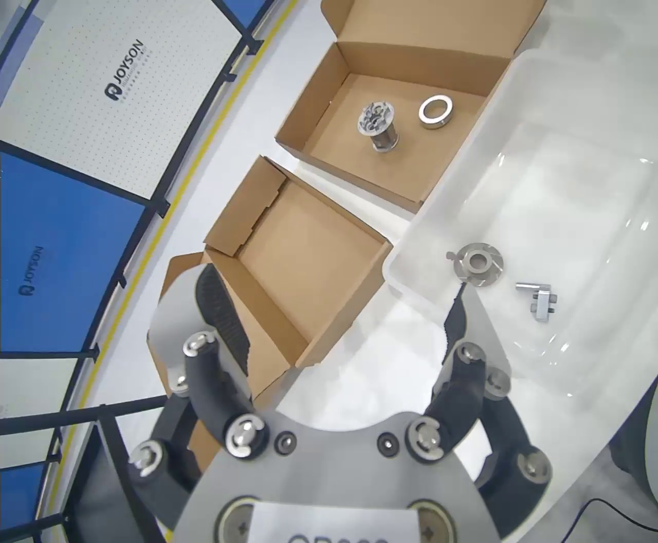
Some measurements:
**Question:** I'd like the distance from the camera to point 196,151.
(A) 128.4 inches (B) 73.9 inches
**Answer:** (B)

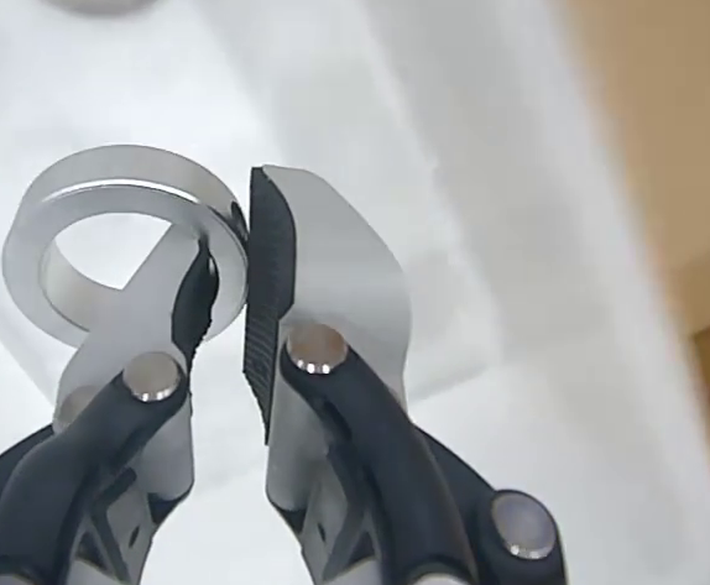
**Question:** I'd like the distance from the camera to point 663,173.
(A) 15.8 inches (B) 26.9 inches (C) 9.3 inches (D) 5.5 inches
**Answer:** (C)

